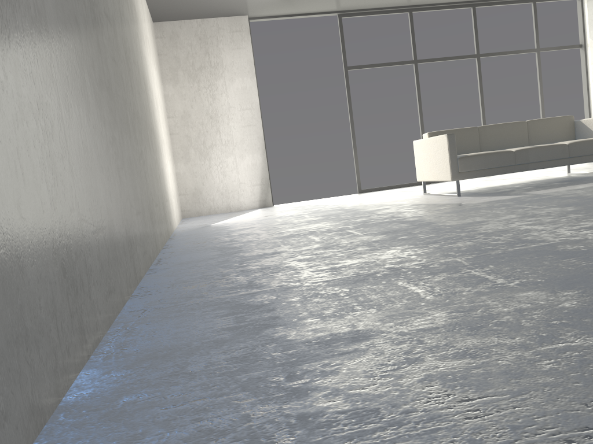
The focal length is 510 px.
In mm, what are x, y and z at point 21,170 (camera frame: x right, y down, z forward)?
(-567, -107, 1059)

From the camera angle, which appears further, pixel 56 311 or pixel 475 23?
pixel 475 23

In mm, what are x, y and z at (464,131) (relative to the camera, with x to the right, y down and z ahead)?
(1760, -948, 5374)

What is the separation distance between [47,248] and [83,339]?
1.00 feet

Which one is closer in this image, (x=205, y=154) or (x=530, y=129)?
(x=530, y=129)

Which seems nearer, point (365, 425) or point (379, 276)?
point (365, 425)

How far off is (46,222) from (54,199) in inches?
4.1

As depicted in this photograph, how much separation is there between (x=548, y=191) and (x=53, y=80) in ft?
12.8

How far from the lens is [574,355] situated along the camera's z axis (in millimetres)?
1001

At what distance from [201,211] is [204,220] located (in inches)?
35.0

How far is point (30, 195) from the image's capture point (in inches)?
43.0

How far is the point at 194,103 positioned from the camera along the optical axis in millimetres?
6609

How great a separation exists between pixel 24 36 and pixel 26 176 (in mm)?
368

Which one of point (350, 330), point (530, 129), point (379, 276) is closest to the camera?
point (350, 330)

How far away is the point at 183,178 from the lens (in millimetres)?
6655

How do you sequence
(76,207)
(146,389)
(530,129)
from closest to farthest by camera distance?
1. (146,389)
2. (76,207)
3. (530,129)

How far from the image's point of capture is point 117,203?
211 cm

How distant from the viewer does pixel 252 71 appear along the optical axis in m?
6.71

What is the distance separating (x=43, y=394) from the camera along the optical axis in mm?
1000

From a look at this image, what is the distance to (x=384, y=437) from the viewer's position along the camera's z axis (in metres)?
0.79

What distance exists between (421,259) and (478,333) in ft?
3.05

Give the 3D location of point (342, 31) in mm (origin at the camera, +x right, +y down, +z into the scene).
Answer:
(631, -2614, 7035)

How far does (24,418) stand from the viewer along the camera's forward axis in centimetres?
90
